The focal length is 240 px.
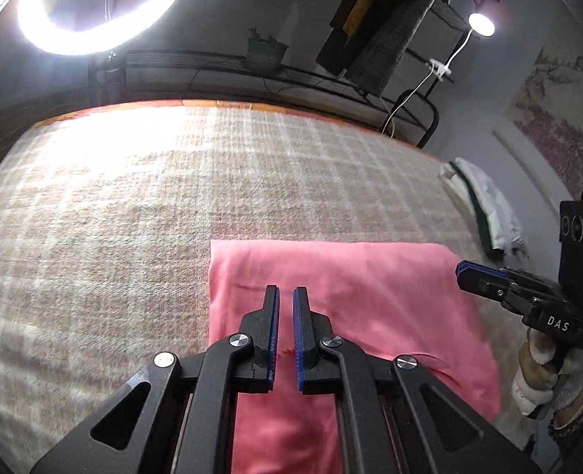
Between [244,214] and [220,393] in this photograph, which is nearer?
[220,393]

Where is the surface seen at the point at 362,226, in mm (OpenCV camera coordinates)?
(73, -11, 241)

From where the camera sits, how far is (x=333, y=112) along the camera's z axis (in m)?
1.23

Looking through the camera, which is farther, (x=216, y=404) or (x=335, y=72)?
(x=335, y=72)

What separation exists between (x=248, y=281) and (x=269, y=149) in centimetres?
17.3

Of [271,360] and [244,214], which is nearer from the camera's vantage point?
[271,360]

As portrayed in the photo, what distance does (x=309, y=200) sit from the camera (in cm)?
23.7

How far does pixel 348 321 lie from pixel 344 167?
20.7cm

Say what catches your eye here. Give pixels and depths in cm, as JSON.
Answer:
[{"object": "checked blanket", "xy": [167, 204], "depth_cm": 18.2}, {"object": "pink cloth", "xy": [347, 294], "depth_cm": 16.1}]

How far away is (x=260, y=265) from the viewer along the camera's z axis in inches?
6.26

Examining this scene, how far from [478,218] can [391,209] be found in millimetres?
201

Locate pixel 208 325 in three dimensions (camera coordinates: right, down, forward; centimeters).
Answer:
(-5.3, 5.6, 14.1)

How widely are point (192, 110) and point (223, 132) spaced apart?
0.238 feet

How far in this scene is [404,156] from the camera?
0.41 meters

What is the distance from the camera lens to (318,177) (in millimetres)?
264

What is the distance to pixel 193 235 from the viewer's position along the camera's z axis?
0.573ft

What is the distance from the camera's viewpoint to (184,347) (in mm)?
127

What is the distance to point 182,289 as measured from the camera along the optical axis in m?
0.15
